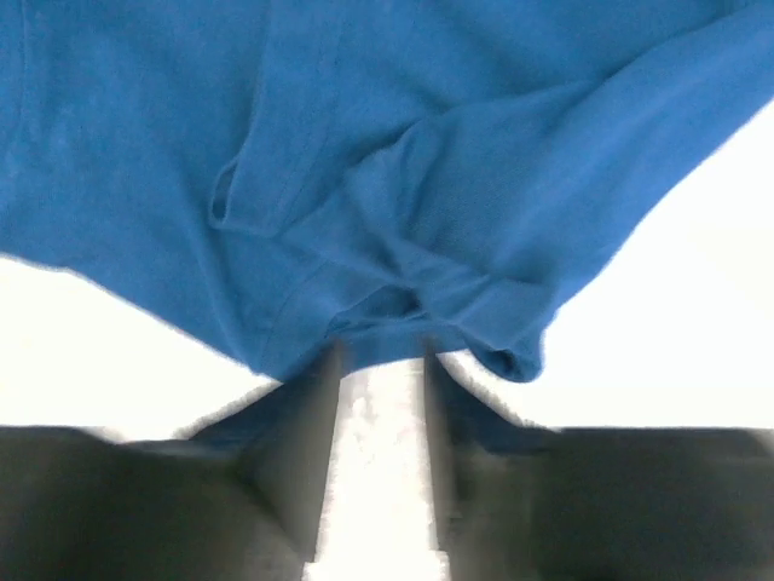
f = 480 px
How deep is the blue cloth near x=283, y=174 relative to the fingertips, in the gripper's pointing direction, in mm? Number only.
51
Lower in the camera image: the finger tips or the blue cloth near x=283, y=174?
The finger tips
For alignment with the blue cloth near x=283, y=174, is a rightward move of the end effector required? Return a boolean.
False
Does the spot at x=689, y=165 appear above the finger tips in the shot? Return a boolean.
True
